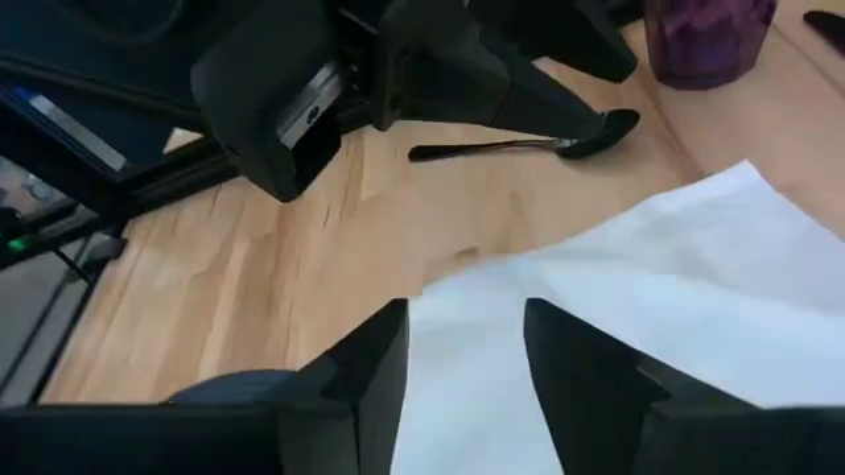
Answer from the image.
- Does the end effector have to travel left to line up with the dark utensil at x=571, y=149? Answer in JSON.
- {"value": false}
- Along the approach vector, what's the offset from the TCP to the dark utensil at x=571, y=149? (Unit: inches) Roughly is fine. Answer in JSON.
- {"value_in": 8}
